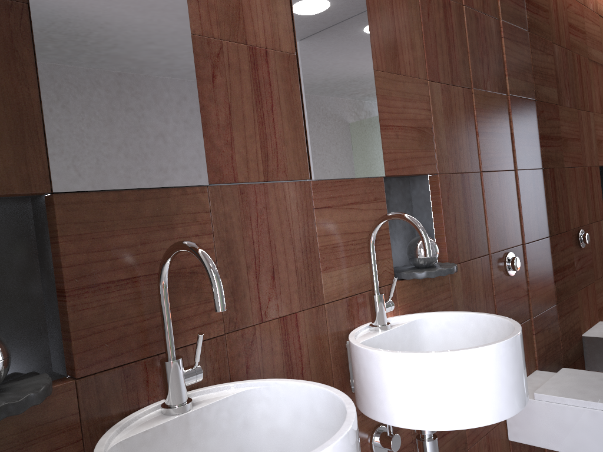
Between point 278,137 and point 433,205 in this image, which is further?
point 433,205

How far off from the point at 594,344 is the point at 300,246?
1.75 m

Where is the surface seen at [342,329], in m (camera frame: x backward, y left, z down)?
(-1.37, -0.11, 0.27)

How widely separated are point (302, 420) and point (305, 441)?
0.04 meters

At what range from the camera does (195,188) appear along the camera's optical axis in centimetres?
108

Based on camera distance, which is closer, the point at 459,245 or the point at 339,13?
the point at 339,13

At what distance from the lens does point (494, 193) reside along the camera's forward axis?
206cm

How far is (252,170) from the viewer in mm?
1190

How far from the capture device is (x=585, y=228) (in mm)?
2322

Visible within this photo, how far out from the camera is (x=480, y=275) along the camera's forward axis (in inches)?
76.5

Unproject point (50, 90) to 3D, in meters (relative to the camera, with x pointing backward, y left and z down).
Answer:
(-0.88, 0.42, -0.23)

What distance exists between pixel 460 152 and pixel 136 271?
132 cm

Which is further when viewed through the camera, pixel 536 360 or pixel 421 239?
pixel 536 360

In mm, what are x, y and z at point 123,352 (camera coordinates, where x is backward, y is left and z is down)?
(-947, 322, 230)

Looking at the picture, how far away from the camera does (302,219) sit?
130 cm

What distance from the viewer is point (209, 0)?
1136 mm

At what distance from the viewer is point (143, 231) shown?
39.0 inches

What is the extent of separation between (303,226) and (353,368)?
37 centimetres

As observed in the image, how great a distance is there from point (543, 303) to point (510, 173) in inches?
24.3

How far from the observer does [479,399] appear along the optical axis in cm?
110

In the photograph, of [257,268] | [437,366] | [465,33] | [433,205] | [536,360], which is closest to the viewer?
[437,366]

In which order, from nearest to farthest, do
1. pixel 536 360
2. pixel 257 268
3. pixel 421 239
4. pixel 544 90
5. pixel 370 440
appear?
1. pixel 257 268
2. pixel 421 239
3. pixel 370 440
4. pixel 536 360
5. pixel 544 90

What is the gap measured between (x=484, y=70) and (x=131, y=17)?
1519 mm
